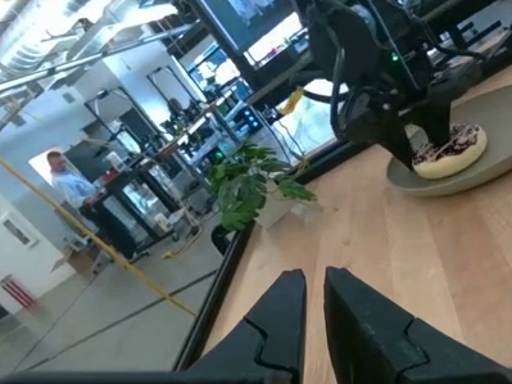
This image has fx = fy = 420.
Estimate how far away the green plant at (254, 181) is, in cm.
65.4
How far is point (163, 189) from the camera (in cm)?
380.8
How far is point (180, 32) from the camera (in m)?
4.305
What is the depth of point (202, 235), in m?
3.543
